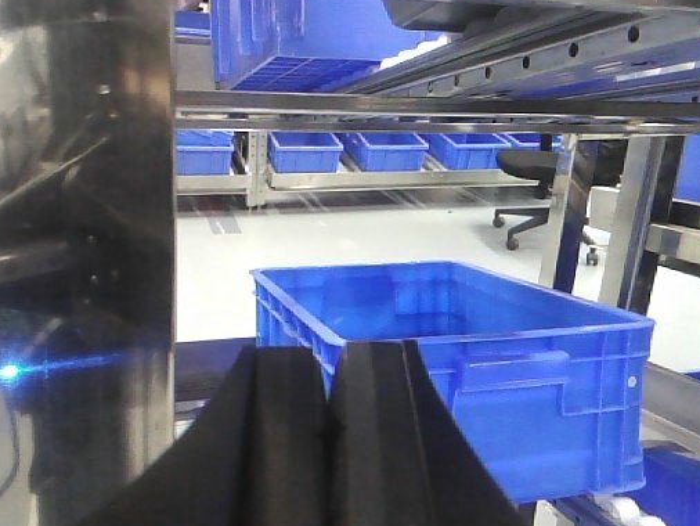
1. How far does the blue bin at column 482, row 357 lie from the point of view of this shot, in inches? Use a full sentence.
The depth of the blue bin at column 482, row 357 is 24.3 inches.
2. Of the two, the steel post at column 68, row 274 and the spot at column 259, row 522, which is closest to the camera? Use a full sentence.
Of the steel post at column 68, row 274 and the spot at column 259, row 522, the camera is closer to the spot at column 259, row 522.
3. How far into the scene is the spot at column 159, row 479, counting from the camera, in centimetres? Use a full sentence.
Measured from the camera, the spot at column 159, row 479 is 8.2 centimetres away.
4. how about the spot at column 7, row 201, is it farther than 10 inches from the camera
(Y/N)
N.
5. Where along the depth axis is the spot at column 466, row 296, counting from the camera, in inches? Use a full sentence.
In this image, the depth of the spot at column 466, row 296 is roughly 40.2 inches.
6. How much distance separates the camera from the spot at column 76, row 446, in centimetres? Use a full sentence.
The range from the camera to the spot at column 76, row 446 is 17.6 centimetres.
